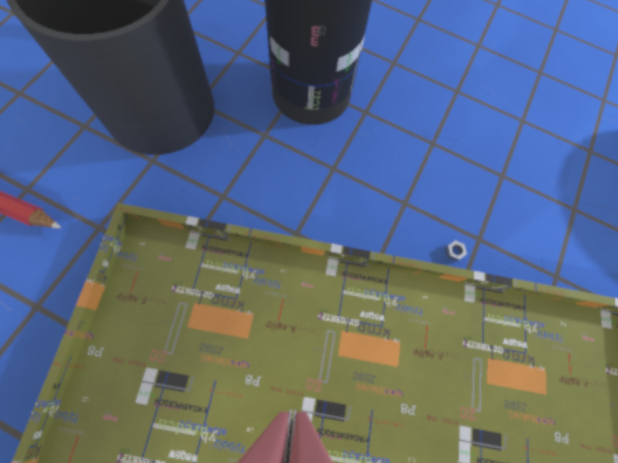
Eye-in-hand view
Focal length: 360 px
In this picture, how far from the camera is the spot at pixel [436, 166]? Seen from the camera, the spot at pixel [436, 166] lies at a depth of 22.1 centimetres.
Okay, the mug at pixel [126, 63] versus the pencil at pixel [10, 206]: which one's closer to the camera? The nearer to the camera, of the mug at pixel [126, 63] and the pencil at pixel [10, 206], is the mug.
Need depth of the bottle at pixel [315, 39] from the camera. In camera coordinates, the bottle at pixel [315, 39] has a depth of 16.6 centimetres.
i need the depth for the nut at pixel [459, 248] Measured from the camera, the nut at pixel [459, 248] is 20.0 centimetres away.
How much distance separates the camera from the tray at pixel [347, 355]? Seen from the camera, the tray at pixel [347, 355] lies at a depth of 17.8 centimetres.
